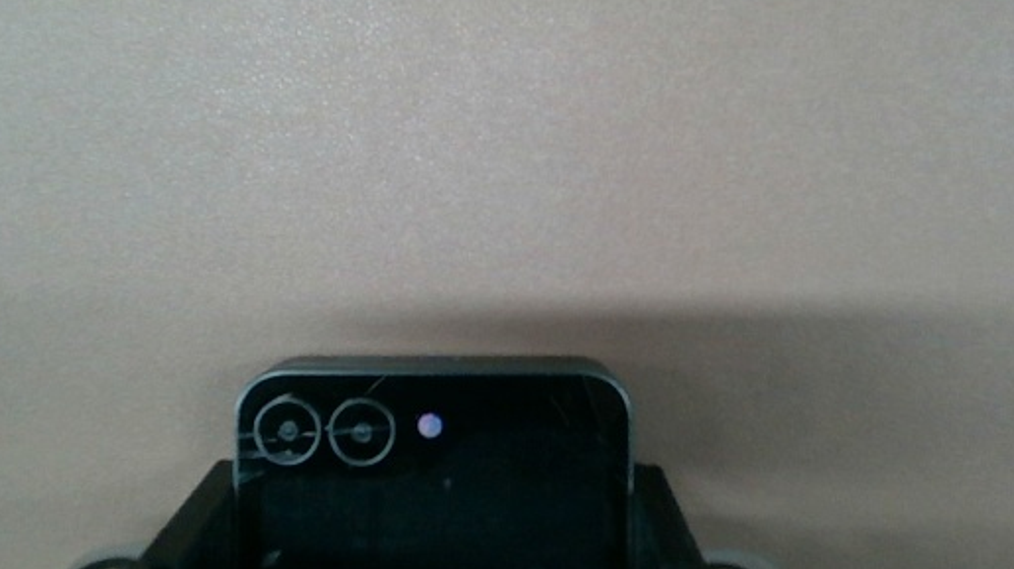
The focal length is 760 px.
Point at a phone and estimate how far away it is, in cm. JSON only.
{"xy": [436, 505], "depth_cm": 13.3}
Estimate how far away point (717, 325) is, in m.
0.149
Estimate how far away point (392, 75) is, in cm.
15.3
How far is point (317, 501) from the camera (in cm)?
13.3
